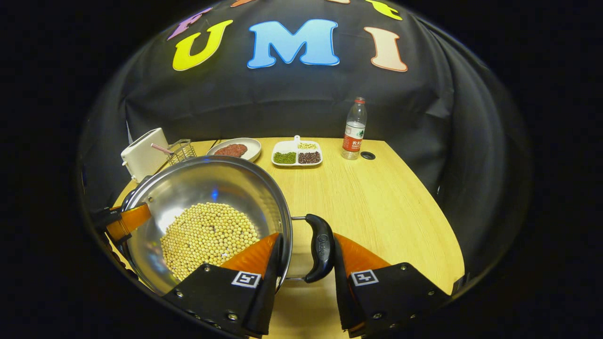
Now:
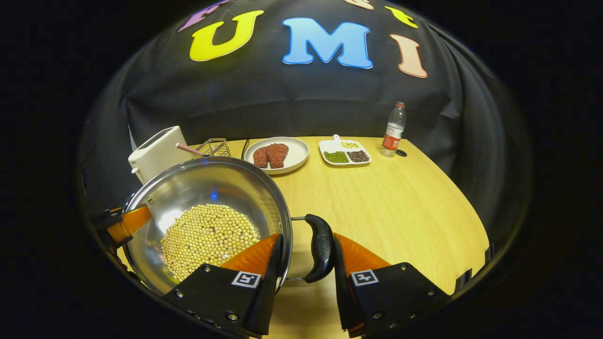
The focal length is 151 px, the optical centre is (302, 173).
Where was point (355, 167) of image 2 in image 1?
[301, 168]
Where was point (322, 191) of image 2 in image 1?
hidden
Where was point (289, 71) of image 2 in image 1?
[254, 75]
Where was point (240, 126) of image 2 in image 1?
[213, 128]
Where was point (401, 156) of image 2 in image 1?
[366, 159]
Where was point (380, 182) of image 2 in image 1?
[323, 185]
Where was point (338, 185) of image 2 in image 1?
hidden
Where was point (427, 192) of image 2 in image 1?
[385, 201]
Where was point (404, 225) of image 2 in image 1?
hidden
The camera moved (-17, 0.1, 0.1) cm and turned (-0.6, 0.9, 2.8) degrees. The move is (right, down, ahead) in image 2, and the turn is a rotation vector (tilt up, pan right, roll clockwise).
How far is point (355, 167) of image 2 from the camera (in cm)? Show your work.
Match in image 1: (301, 168)
Lens distortion: small
With the camera's turn undone = (301, 168) rotated by (0.6, -0.9, -2.8) degrees = (298, 167)
Parallax in x = 298 - 355 = -57 px
Pixels from centre = 298 - 302 = -4 px
Depth = (focal length × move right - pixels from centre × move ahead) / parallax = (151 × (-17) - (-4) × 0.1) / (-57) = (-2567 - (-0.4)) / (-57) = -2566.6 / (-57) = 45.0 cm
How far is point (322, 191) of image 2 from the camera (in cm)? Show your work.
Match in image 1: hidden, so can't triangulate
Depth by eye ≈ 36.8 cm
